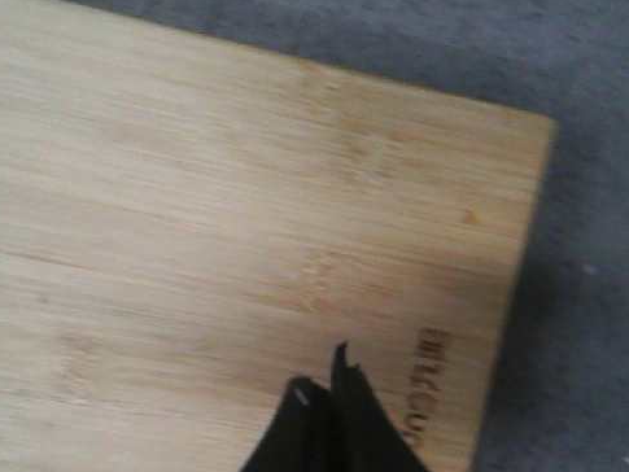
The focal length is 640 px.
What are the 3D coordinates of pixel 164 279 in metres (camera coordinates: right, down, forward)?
(-0.051, 0.015, 0.216)

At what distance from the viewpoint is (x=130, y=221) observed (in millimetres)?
216

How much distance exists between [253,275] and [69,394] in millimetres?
72

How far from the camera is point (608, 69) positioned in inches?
9.83

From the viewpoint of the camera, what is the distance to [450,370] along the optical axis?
22.4 cm

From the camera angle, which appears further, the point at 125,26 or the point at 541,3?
the point at 541,3

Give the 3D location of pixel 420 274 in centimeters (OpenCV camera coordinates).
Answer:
(3.7, 1.3, 22.4)

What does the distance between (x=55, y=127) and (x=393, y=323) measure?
132 millimetres

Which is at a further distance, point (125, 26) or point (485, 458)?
point (485, 458)

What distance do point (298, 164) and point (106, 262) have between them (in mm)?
73

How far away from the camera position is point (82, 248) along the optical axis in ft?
0.703

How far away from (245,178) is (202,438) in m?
0.090

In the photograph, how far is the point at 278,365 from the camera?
0.219 m

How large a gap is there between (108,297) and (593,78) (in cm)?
19.7

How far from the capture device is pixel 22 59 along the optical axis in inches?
8.40

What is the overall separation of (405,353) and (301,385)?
4.79 inches

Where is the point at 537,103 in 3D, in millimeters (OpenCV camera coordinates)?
(85, -51, 246)

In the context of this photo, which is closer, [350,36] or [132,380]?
[132,380]

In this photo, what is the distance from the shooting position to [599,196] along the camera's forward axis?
0.248m

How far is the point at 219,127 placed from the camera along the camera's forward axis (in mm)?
218

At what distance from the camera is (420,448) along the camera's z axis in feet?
0.732
